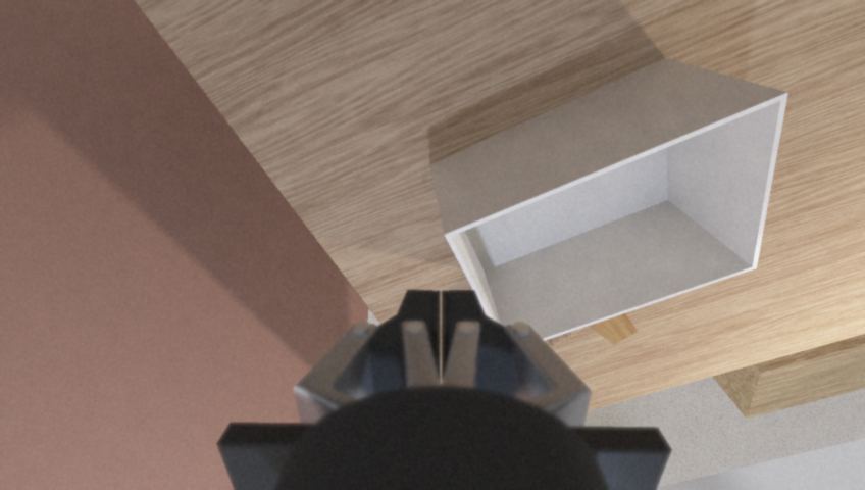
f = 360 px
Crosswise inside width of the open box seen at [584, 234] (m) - 0.153 m
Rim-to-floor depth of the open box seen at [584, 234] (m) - 0.118 m
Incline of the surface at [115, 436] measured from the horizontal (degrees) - 90°
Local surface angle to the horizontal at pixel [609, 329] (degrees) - 0°
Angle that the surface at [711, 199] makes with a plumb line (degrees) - 0°
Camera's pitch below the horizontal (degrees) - 53°
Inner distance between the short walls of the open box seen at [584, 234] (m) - 0.223 m
